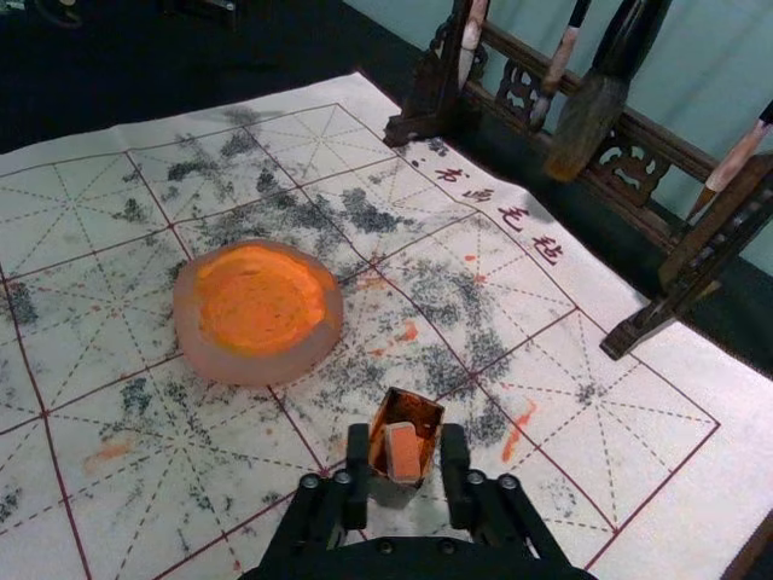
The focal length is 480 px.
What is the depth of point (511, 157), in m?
0.42
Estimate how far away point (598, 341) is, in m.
0.30
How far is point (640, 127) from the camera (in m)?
0.28
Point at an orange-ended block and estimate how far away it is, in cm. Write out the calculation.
Location: (404, 465)
Opposite edges: (399, 423), (406, 483)
Apparent size = √((406 - 399)² + (483 - 423)²) = 60 px
Physical size ≈ 2.0 cm
Depth = focal length · physical size / apparent size = 480 · 2.0 / 60 = 16.0 cm
